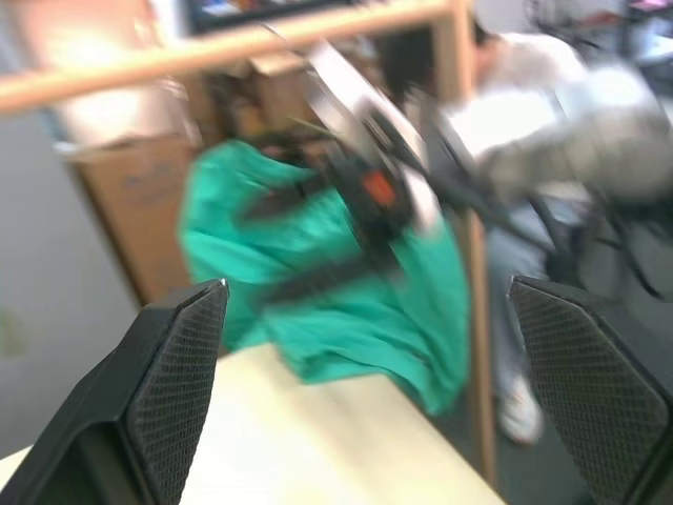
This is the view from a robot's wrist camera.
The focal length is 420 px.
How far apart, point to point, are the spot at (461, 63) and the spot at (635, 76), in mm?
About 308 mm.
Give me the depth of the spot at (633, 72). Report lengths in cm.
Around 25.6 cm.
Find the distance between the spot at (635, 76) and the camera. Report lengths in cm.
I'd say 25.2 cm.
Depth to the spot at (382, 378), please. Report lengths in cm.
It's about 38.2 cm away.
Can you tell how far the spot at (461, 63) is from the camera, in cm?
It's about 52.7 cm away.
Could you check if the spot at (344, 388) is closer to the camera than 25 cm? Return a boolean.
false
